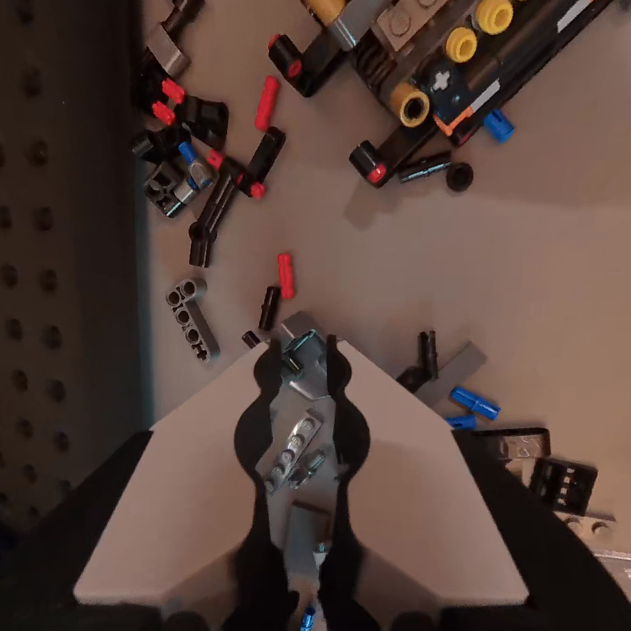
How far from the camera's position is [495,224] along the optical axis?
0.145 m

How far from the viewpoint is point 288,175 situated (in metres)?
0.164

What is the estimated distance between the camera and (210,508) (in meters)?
0.071

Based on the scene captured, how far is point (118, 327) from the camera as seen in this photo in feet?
0.564

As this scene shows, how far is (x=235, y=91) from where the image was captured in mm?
168

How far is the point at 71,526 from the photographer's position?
0.067 meters

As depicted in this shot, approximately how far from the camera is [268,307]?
0.165 metres

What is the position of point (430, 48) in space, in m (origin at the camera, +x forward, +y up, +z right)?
(0.120, 0.062, 0.027)

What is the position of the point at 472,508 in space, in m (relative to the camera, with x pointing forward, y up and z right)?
(0.073, -0.034, 0.027)

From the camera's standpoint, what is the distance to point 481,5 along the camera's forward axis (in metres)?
0.115

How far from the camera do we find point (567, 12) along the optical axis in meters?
0.115

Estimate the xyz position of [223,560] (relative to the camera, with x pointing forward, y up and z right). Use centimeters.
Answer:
(6.2, -3.7, -1.4)
